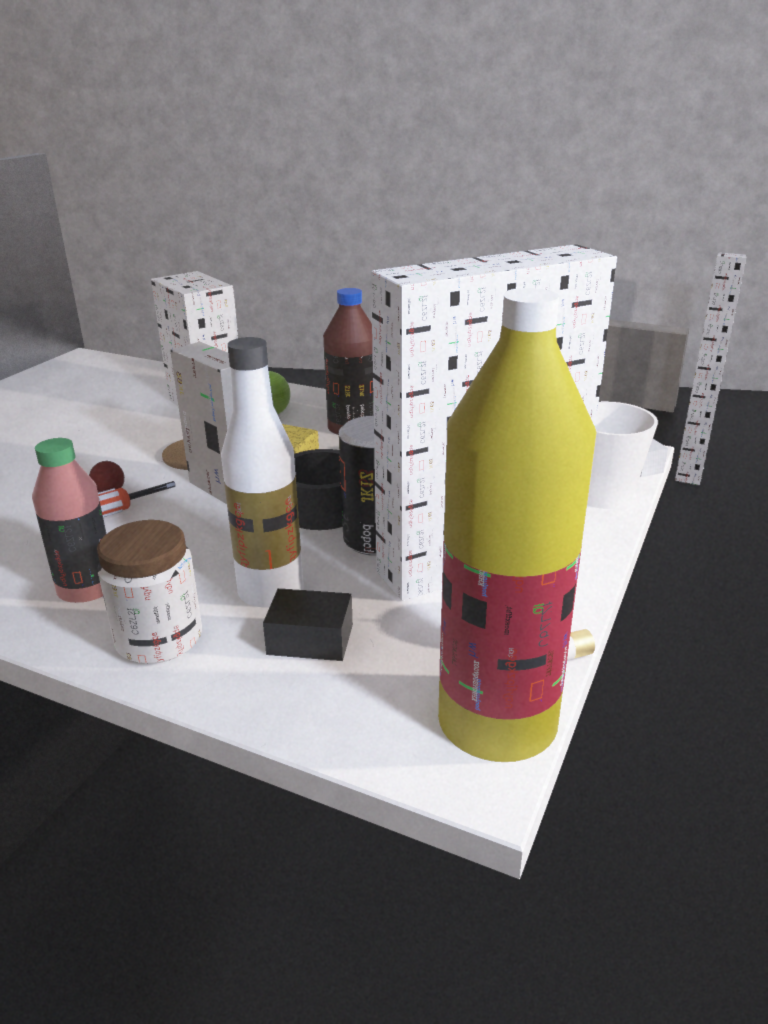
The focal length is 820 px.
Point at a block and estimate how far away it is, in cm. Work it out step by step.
Position in the image: (308, 624)
Opposite edges: (264, 621), (351, 627)
Apparent size = sqrt((351 - 264)^2 + (627 - 621)^2) = 87 px
Real size ≈ 7.1 cm
Distance from the camera = focal length * real size / apparent size = 820 * 7.1 / 87 = 66.9 cm
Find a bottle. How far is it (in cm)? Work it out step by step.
Position in the image: (513, 538)
Opposite edges: (444, 515), (582, 533)
Apparent size = sqrt((582 - 444)^2 + (533 - 515)^2) = 139 px
Real size ≈ 8.3 cm
Distance from the camera = focal length * real size / apparent size = 820 * 8.3 / 139 = 49.0 cm
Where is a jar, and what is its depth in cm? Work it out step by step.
Position in the image: (149, 591)
Opposite edges: (138, 521), (159, 662)
Apparent size = sqrt((159 - 138)^2 + (662 - 521)^2) = 143 px
Real size ≈ 11.3 cm
Distance from the camera = focal length * real size / apparent size = 820 * 11.3 / 143 = 64.8 cm
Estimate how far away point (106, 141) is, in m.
3.25
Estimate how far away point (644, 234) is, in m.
3.10
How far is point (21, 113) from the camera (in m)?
3.25
